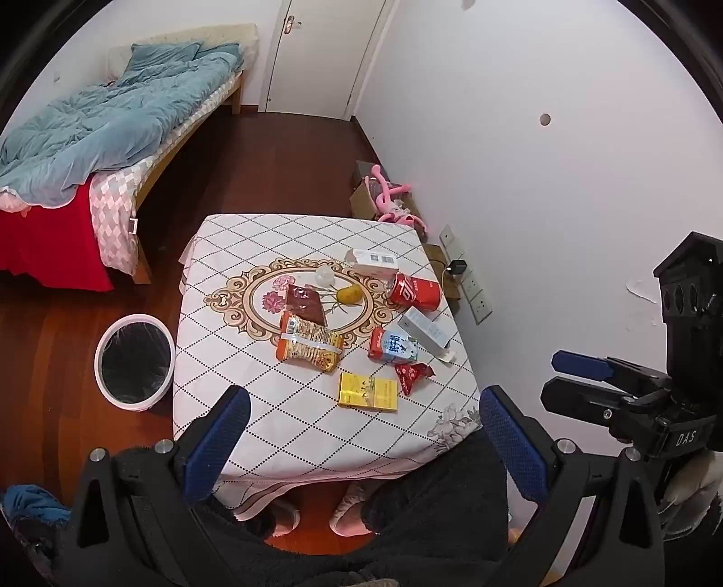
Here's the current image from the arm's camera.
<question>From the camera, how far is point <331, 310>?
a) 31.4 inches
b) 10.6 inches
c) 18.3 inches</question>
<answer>c) 18.3 inches</answer>
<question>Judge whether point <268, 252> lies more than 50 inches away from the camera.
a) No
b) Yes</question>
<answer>a) No</answer>
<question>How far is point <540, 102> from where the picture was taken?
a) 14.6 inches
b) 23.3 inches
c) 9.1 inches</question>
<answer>b) 23.3 inches</answer>
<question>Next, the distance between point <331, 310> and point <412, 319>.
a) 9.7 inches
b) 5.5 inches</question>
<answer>b) 5.5 inches</answer>
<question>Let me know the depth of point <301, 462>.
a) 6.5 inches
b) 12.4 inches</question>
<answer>b) 12.4 inches</answer>
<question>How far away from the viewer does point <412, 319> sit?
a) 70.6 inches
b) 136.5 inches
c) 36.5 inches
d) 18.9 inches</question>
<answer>d) 18.9 inches</answer>
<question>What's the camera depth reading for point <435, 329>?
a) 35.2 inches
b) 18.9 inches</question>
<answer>b) 18.9 inches</answer>
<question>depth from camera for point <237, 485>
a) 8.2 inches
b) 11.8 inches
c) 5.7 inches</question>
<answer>b) 11.8 inches</answer>
